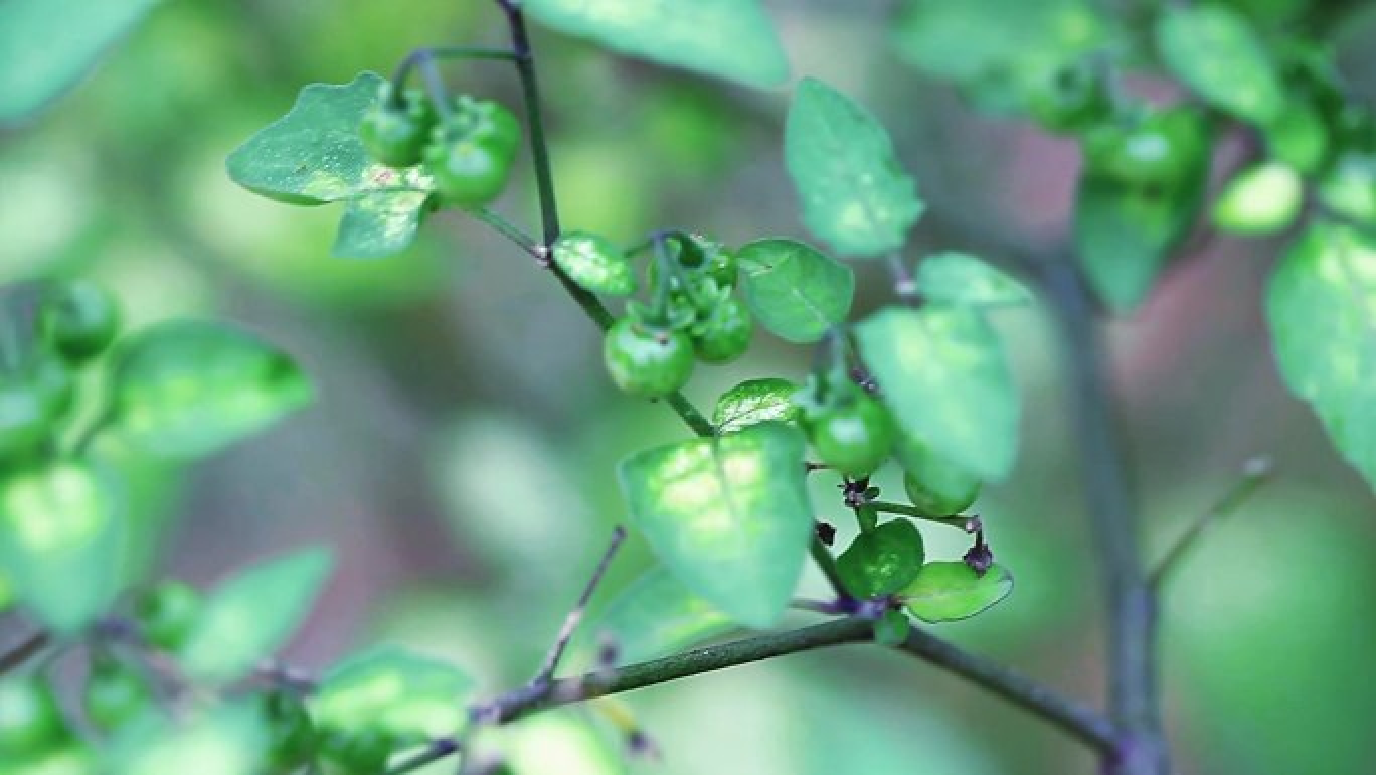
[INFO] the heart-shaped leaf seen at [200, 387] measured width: 1.3 centimeters.
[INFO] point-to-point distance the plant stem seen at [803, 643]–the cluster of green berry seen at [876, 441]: 2.7 centimeters.
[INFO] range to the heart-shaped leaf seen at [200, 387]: 23.0 centimeters.
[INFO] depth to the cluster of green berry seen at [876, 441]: 19.9 centimeters.
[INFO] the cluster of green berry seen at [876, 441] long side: 1.7 centimeters.
